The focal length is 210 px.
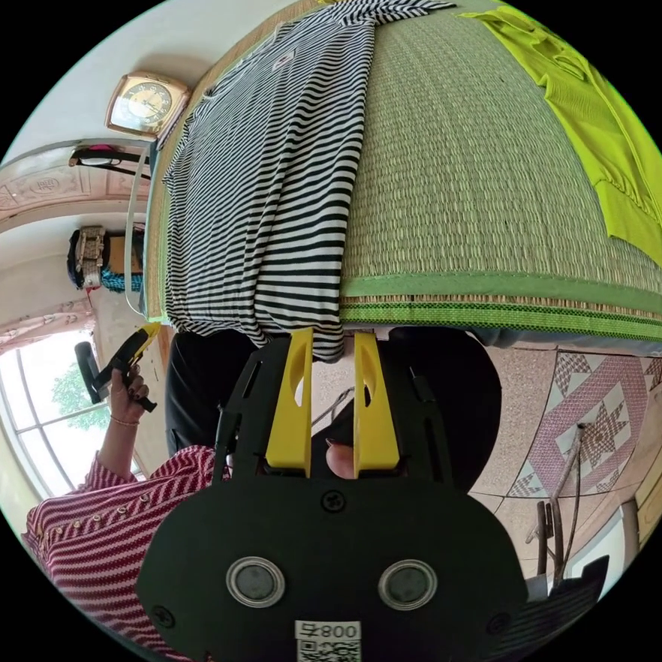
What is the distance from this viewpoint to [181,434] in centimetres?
31.9

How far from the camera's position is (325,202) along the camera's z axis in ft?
0.473

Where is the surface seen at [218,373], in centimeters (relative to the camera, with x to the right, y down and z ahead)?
(-21.0, 7.7, 35.7)

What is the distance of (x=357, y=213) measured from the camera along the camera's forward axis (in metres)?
0.139

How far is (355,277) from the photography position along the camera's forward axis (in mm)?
145

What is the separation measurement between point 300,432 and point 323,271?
0.114 metres

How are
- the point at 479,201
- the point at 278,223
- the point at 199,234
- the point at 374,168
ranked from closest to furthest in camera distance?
the point at 479,201, the point at 374,168, the point at 278,223, the point at 199,234

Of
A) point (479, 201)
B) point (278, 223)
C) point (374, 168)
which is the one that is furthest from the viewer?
point (278, 223)

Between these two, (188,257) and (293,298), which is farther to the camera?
(188,257)

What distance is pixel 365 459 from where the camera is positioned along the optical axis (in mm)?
59

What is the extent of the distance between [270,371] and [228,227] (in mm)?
232

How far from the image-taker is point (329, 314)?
0.154 meters

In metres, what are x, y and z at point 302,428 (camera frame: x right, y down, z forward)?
(-0.010, 0.034, 0.068)

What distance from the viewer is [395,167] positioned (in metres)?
0.119

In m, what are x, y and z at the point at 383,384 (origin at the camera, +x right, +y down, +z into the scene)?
(0.022, 0.022, 0.084)

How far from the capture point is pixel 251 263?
0.648ft

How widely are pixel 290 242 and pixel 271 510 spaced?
179 mm

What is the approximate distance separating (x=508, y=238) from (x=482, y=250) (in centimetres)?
1.8

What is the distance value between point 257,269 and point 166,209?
21.53 inches

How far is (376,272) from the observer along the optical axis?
13.6 centimetres

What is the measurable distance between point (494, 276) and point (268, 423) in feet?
0.436

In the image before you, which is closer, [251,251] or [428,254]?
[428,254]
